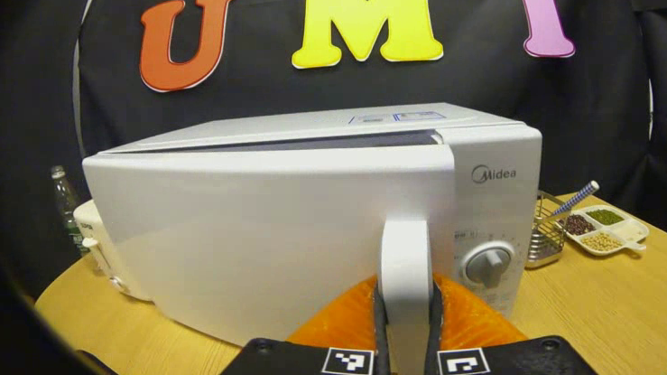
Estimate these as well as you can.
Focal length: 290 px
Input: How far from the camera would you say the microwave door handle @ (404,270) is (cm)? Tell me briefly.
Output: The microwave door handle @ (404,270) is at a depth of 11.9 centimeters.
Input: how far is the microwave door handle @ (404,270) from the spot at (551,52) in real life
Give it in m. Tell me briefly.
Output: The Euclidean distance from the spot at (551,52) to the microwave door handle @ (404,270) measures 0.737 meters.
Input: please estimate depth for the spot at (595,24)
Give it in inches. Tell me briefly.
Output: From the viewpoint of this photo, the spot at (595,24) is 15.8 inches away.
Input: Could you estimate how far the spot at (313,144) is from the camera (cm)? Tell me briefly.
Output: Measured from the camera, the spot at (313,144) is 18.0 centimeters away.
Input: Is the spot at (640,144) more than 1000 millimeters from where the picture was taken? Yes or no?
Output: No.
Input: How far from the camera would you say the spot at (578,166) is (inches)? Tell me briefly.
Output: Seen from the camera, the spot at (578,166) lies at a depth of 21.4 inches.
